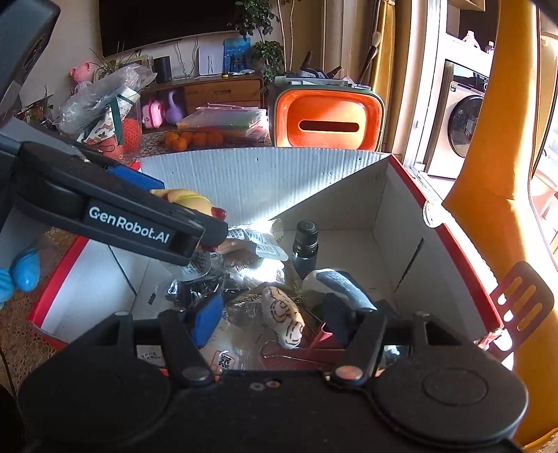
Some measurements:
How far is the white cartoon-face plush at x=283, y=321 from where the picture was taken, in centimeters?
17.5 cm
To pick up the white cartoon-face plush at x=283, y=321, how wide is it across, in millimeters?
26 mm
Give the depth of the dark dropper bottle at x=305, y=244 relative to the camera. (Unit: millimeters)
234 mm
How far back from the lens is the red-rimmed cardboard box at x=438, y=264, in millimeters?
166 mm
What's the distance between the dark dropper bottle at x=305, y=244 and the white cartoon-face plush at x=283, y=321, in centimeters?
8.2 cm
